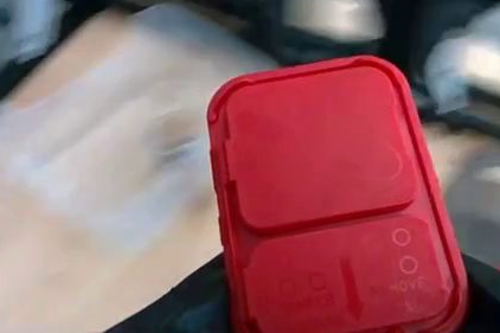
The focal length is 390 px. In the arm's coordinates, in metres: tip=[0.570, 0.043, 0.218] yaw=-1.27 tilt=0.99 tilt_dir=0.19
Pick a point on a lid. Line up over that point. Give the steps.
Lid: pixel (324, 185)
Spot straight below the gripper: (331, 261)
Error right in the image ≈ -0.010 m
Error up in the image ≈ 0.002 m
Image right, in the arm's axes = (cos(yaw), sin(yaw)) = (cos(-1.27), sin(-1.27)) = (0.296, -0.955)
Image up, in the arm's axes = (-sin(yaw), cos(yaw)) = (0.955, 0.296)
Move = error right × image right + error up × image up = -0.010 × (0.296, -0.955) + 0.002 × (0.955, 0.296) = (-0.001, 0.010) m
Goal = tip + move = (0.570, 0.043) + (-0.001, 0.010) = (0.569, 0.053) m
Distance to move = √((-0.001)² + 0.010²) = 0.010 m
Lined up before moving (within 0.02 m)? 0.010 < 0.02, so yes
